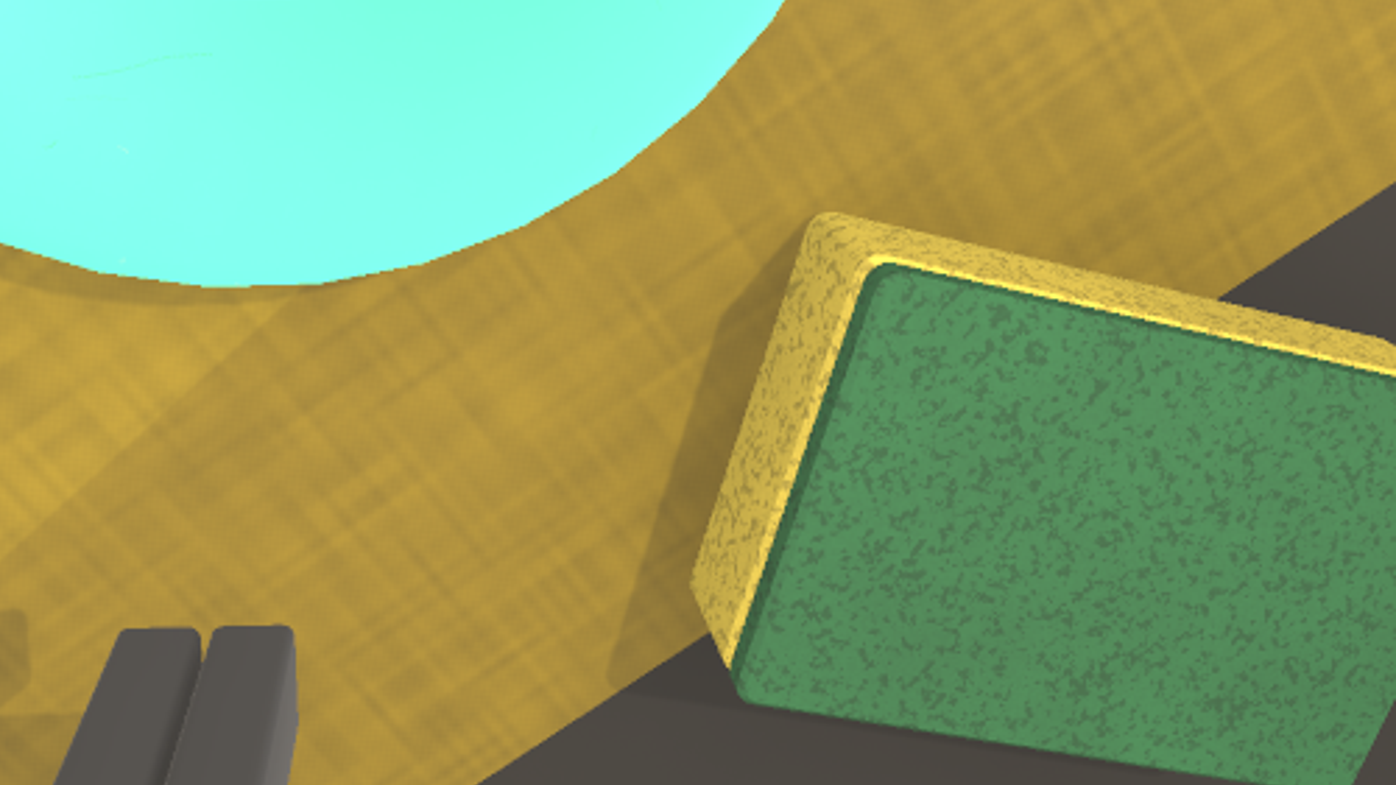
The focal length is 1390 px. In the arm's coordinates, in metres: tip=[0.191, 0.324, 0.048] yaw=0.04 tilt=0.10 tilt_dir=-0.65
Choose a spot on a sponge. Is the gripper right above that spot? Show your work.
Sponge: at (1062, 515)
Where the gripper would land: (254, 367)
Gap right in the image ≈ 0.109 m
Gap up in the image ≈ -0.015 m
Image right, in the arm's axes = (cos(yaw), sin(yaw)) = (cos(0.04), sin(0.04)) = (0.999, 0.040)
Image up, in the arm's axes = (-sin(yaw), cos(yaw)) = (-0.040, 0.999)
Move = gap right × image right + gap up × image up = 0.109 × (0.999, 0.040) + (-0.015) × (-0.040, 0.999) = (0.109, -0.011) m
New position = tip + move = (0.191, 0.324) + (0.109, -0.011) = (0.300, 0.313) m
Length of the move = √(0.109² + (-0.011)²) = 0.110 m
Lined up (within 0.02 m)? 0.110 ≥ 0.02, so no
